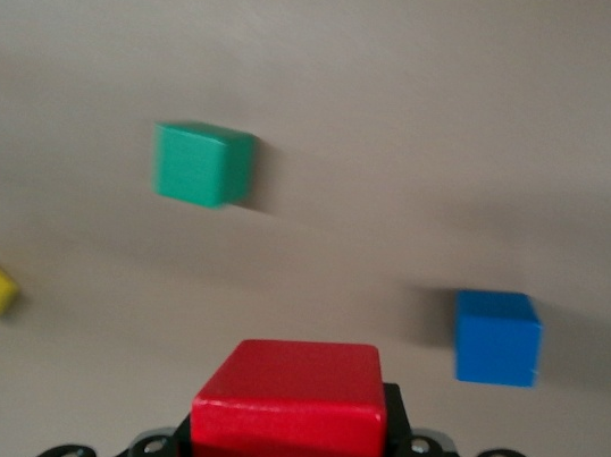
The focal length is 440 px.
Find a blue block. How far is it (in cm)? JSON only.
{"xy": [497, 337], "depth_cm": 28.8}
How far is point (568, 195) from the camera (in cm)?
29.7
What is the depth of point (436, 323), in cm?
34.4
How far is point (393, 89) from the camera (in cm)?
30.2
